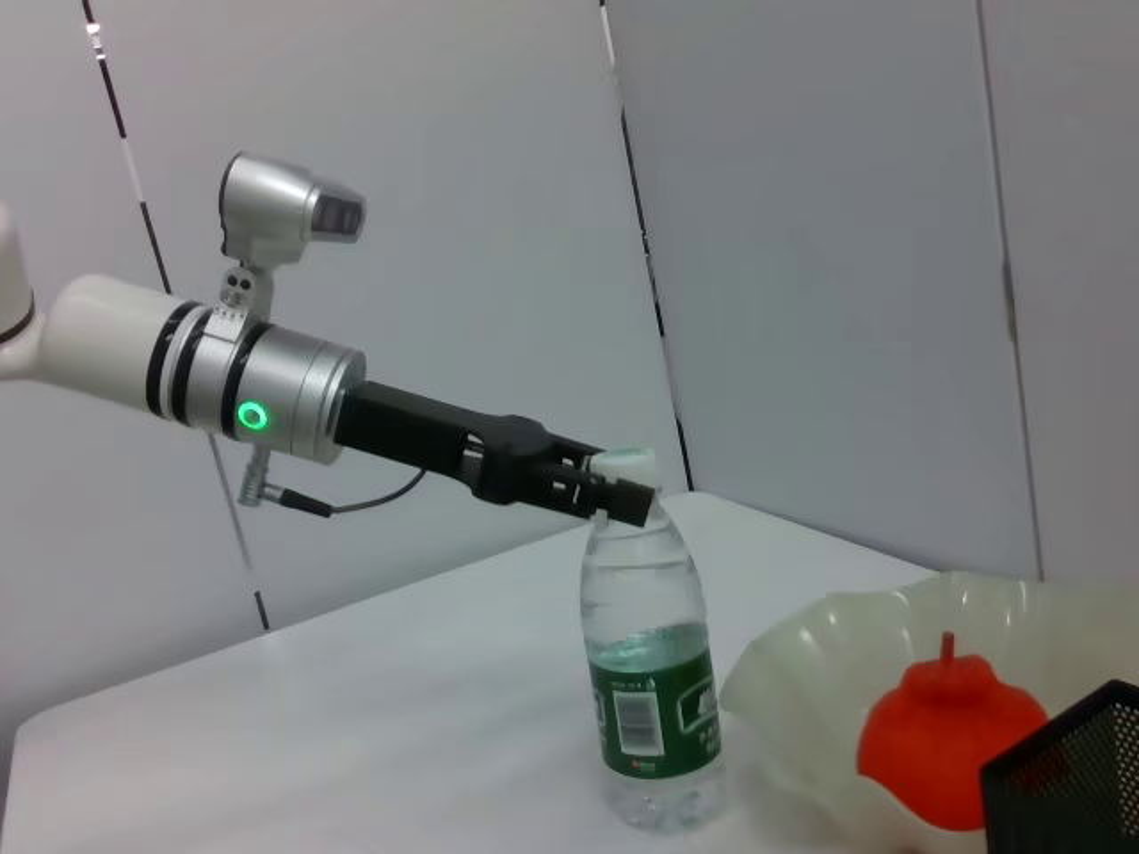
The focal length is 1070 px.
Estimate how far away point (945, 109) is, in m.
0.631
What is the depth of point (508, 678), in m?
0.714
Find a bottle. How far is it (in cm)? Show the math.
Position in the image: (643, 596)
Opposite edges: (591, 676), (709, 659)
Apparent size = √((709 - 591)² + (676 - 659)²) = 119 px
Actual size ≈ 5.6 cm
Distance = focal length · actual size / apparent size = 1070 · 5.6 / 119 = 50.4 cm
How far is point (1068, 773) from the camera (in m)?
0.354
